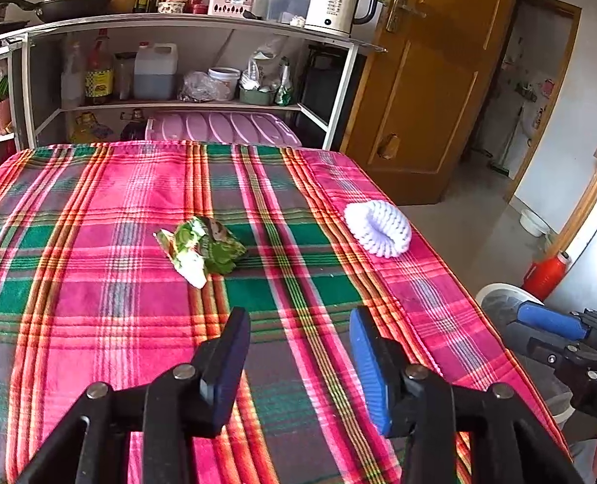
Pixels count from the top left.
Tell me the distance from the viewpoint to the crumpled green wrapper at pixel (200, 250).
22.0 centimeters
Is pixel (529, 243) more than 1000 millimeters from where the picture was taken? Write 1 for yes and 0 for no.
1
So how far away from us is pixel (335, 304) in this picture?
24.5 centimeters
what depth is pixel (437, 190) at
156.3 centimeters
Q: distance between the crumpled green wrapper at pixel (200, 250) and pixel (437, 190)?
162.5 centimeters
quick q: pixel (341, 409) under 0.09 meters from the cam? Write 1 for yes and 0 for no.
0
